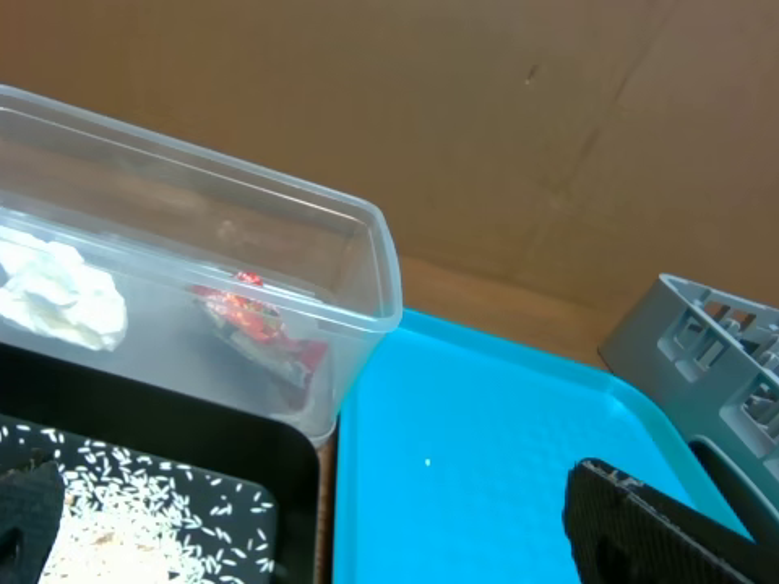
**Hey, is the white tissue at [60, 300] within 10 cm of your fingertips right now? Write 1 for yes and 0 for no.**
0

